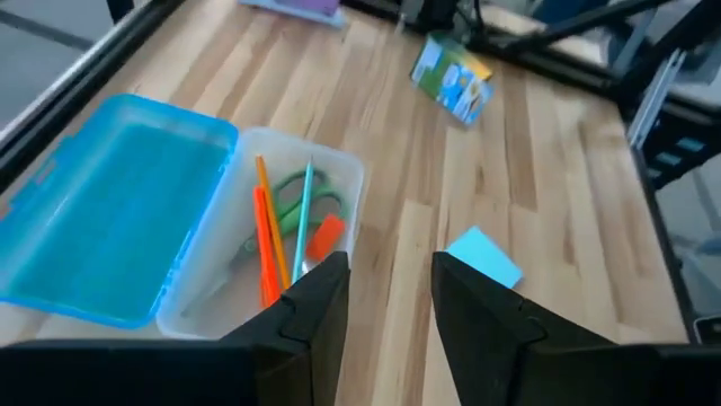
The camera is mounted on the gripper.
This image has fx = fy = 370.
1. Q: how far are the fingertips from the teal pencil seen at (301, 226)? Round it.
25 cm
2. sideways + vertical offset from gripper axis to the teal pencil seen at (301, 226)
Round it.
7 cm to the left and 8 cm down
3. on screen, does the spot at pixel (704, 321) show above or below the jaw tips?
below
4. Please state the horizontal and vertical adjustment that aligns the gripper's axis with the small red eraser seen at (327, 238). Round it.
5 cm to the left and 10 cm down
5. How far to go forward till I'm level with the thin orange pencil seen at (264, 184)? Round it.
24 cm
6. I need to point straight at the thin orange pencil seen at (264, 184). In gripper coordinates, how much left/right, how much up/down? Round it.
11 cm to the left and 5 cm down
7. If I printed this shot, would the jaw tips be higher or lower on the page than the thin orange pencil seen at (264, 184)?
lower
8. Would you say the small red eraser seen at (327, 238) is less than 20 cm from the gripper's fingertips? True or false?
false
